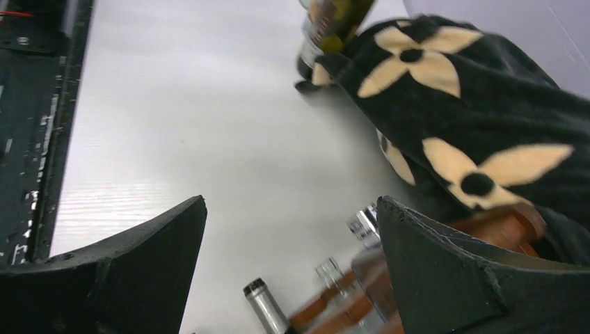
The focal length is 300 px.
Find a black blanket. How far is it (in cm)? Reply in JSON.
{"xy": [482, 126], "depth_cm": 33.6}
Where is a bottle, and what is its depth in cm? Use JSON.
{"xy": [261, 299], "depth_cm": 35.8}
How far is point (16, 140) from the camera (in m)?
0.382
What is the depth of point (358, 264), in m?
0.286
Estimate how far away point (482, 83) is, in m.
0.356
